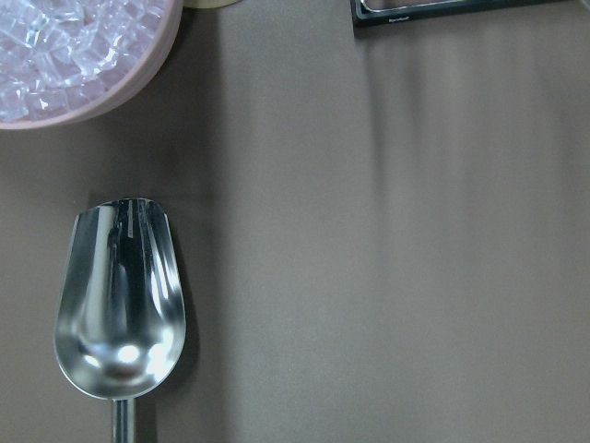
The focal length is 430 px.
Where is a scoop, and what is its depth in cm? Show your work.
Location: (120, 323)
Endpoints: (107, 399), (144, 199)
Size in the image = √((144 − 107)² + (399 − 199)²) = 203 px
True size ≈ 15.0 cm
Distance = focal length × true size ÷ size in the image = 430 × 15.0 ÷ 203 = 31.8 cm
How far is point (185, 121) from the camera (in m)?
0.340
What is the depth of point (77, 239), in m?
0.325
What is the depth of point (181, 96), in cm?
33.9
